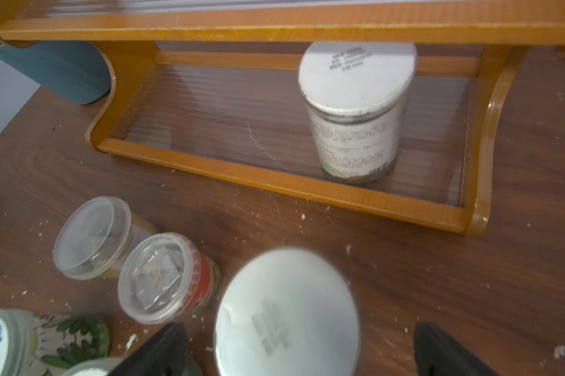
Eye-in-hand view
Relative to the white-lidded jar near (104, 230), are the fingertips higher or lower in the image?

lower

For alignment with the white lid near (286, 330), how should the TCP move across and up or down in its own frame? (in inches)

0.1 left / 1.5 down

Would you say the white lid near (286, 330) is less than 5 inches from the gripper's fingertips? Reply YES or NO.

YES

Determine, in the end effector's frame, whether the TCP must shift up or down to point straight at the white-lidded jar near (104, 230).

down

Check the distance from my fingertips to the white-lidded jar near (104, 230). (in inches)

9.6

